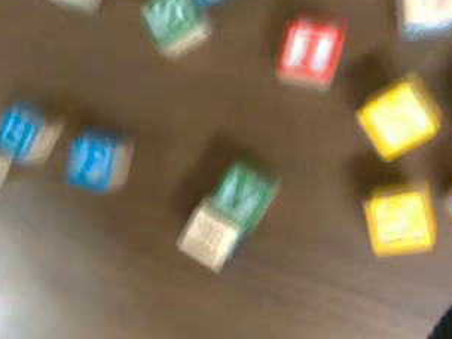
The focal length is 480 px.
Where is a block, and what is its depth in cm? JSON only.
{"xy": [399, 116], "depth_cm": 26.8}
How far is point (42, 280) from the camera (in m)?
0.389
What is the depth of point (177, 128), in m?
0.344
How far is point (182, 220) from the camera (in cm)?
34.6
